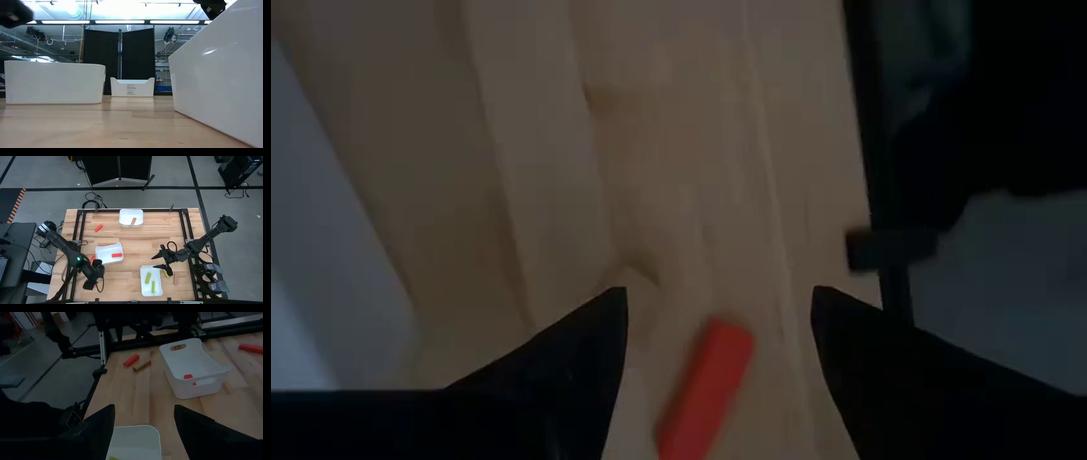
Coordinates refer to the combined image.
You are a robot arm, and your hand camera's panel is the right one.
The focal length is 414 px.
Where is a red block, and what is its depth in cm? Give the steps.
Pixel: (704, 375)
Edges: (683, 385), (728, 406)
Size in the image = sqrt((728 - 683)^2 + (406 - 385)^2) = 50 px
Actual size ≈ 2.9 cm
Depth = focal length * actual size / size in the image = 414 * 2.9 / 50 = 24.0 cm
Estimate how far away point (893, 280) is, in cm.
25.9
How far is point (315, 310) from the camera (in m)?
0.183
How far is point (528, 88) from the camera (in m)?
0.201
